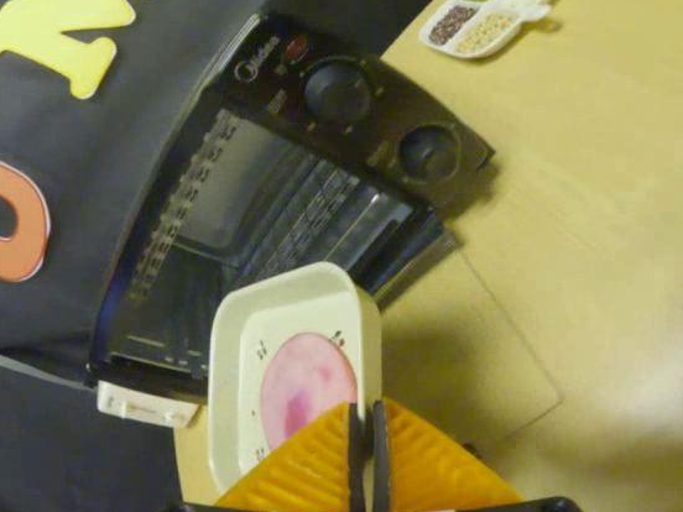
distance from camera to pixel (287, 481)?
9.3 cm from the camera.
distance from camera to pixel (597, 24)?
22.0 cm from the camera.
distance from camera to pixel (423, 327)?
27.5 cm from the camera.
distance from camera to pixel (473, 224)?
27.3 cm from the camera.
